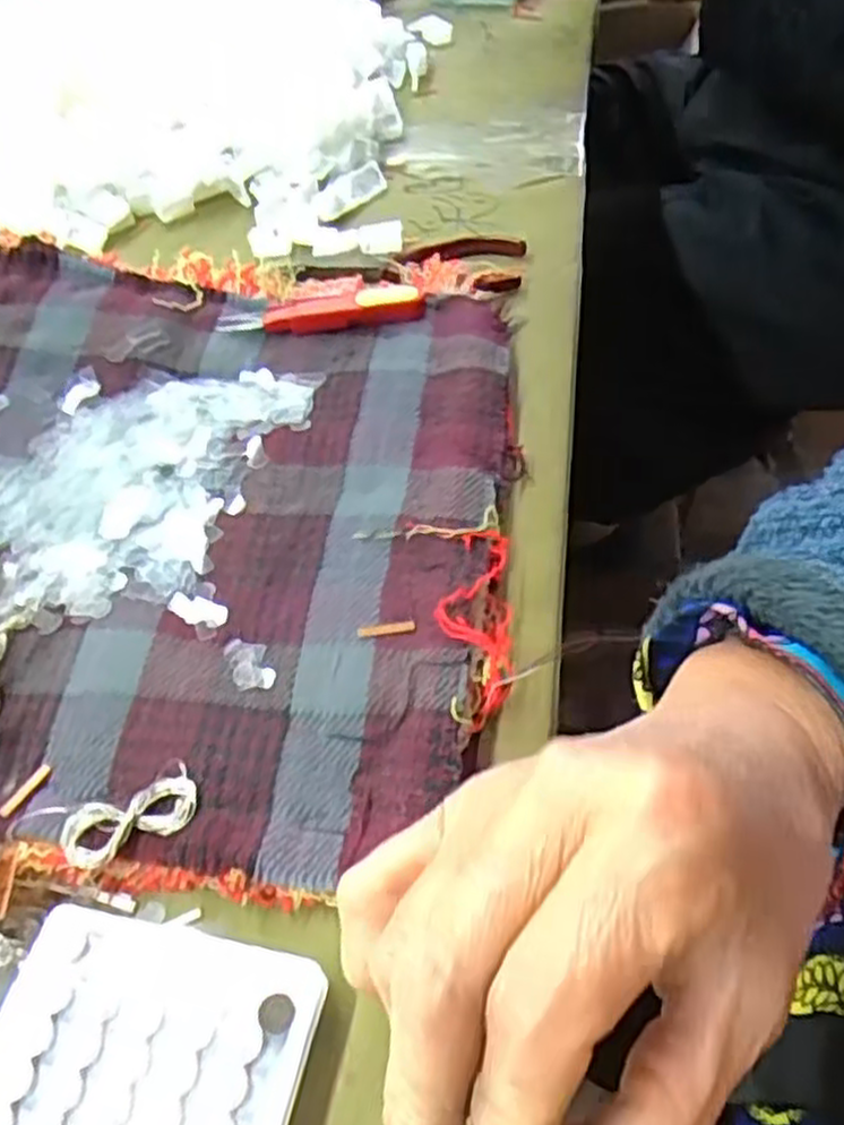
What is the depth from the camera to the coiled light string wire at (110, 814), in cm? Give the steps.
Opposite edges: (58, 843), (198, 795)
Actual span parallel to the image plane ≈ 5.1 cm
Apparent span = √((198 − 58)² + (843 − 795)²) = 148 px
Focal length ≈ 870 px
Distance = focal length × actual span ÷ apparent span = 870 × 5.1 ÷ 148 = 30.0 cm
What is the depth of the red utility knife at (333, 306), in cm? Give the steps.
Opposite edges: (217, 328), (425, 297)
Actual span parallel to the image plane ≈ 11.2 cm
Apparent span = √((425 − 217)² + (328 − 297)²) = 210 px
Distance = focal length × actual span ÷ apparent span = 870 × 11.2 ÷ 210 = 46.4 cm
